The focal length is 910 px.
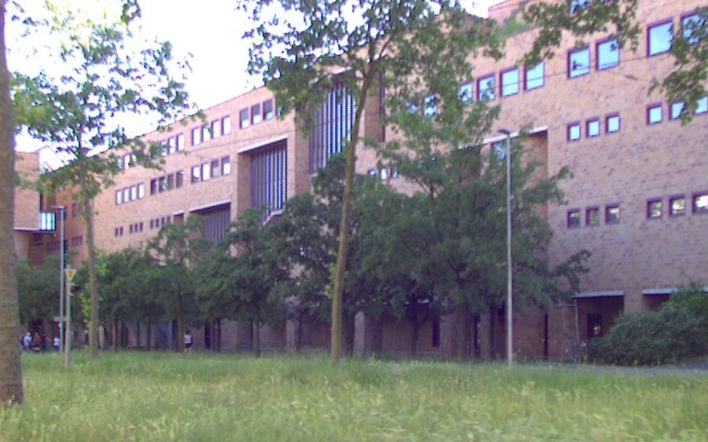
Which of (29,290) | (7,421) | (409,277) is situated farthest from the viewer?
(29,290)

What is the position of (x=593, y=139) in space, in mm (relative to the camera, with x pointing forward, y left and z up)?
(49434, -12728, 4146)

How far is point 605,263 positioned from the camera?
150ft

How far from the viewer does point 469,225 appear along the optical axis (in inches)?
1383

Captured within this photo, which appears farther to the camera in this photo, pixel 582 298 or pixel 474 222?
pixel 582 298

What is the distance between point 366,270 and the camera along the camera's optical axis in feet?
132

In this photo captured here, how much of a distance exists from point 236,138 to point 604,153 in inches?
1456

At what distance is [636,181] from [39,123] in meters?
37.2

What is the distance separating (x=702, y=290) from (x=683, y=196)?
4.36m

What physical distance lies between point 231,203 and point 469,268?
1723 inches

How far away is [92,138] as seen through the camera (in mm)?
32710

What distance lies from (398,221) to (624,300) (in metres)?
14.3

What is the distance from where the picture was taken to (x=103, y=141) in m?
32.8

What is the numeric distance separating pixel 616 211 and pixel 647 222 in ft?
6.11

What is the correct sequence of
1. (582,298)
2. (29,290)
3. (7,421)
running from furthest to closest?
(29,290)
(582,298)
(7,421)

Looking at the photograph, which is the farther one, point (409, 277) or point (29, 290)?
point (29, 290)

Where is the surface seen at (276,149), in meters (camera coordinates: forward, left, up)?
(71.13, 6.03, 5.21)

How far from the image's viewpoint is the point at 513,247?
32.8 m

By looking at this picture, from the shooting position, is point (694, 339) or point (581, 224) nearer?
point (694, 339)

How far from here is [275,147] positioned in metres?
71.1

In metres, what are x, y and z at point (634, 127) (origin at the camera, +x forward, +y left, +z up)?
(45.11, -13.58, 4.31)

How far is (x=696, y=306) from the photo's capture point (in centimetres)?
3974

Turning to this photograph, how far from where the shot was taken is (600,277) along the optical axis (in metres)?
45.9
